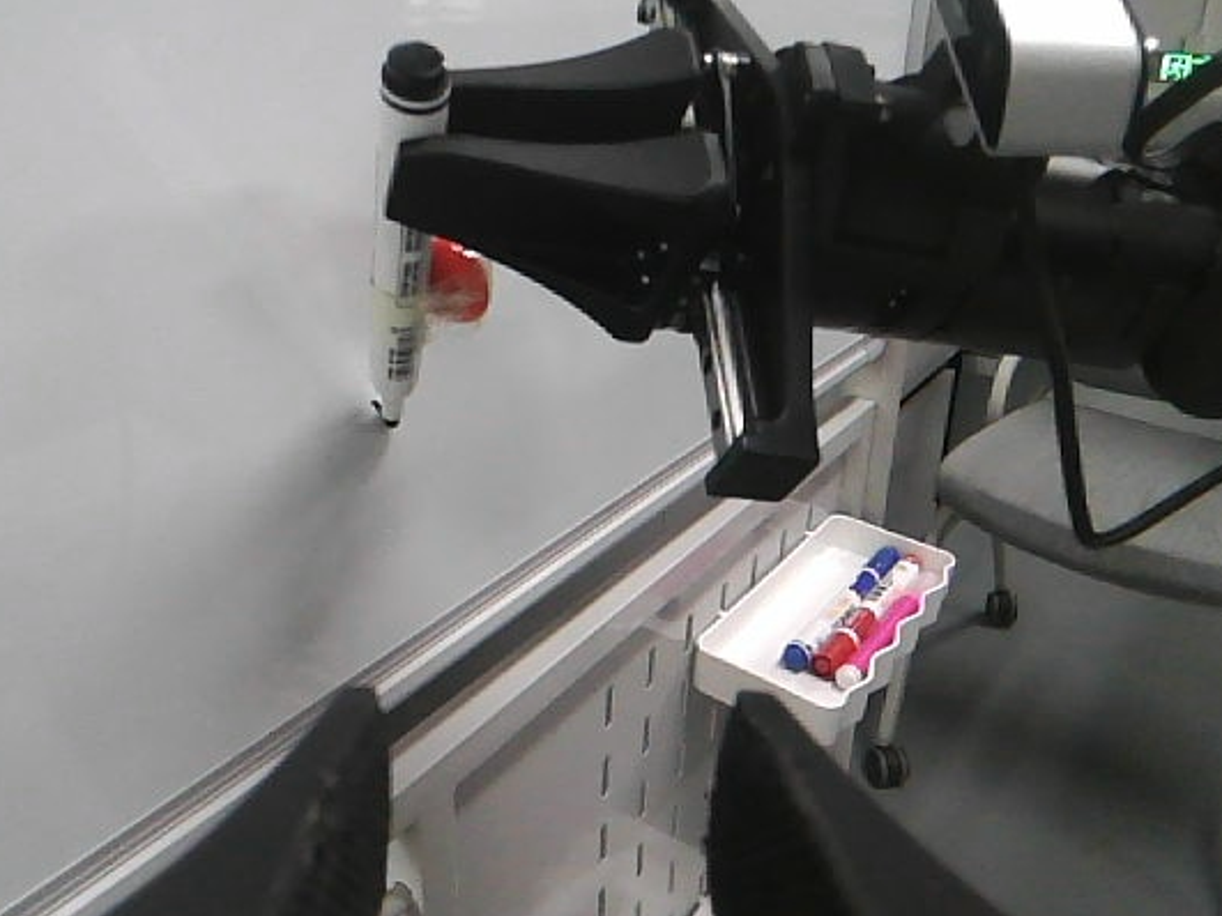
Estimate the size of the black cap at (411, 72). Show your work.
Physical size ≈ 1.3 cm
Edge pixels: (383, 72), (447, 72)
Size in pixels = 447 - 383 = 64 px
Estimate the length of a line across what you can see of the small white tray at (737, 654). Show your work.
Physical size ≈ 9.3 cm
Edge pixels: (766, 578), (892, 672)
Size in pixels = sqrt((892 - 766)^2 + (672 - 578)^2) = 157 px
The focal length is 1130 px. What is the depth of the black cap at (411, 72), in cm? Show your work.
Depth = focal length * physical size / size in pixels = 1130 * 1.3 / 64 = 23.0 cm
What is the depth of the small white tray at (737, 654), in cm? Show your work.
Depth = focal length * physical size / size in pixels = 1130 * 9.3 / 157 = 66.9 cm
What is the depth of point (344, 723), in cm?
10.0
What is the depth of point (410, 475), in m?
0.370
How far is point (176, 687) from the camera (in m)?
0.307
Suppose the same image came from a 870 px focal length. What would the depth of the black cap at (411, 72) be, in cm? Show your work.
Depth = focal length * physical size / size in pixels = 870 * 1.3 / 64 = 17.7 cm
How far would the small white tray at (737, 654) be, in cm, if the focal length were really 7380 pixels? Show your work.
Depth = focal length * physical size / size in pixels = 7380 * 9.3 / 157 = 437.2 cm
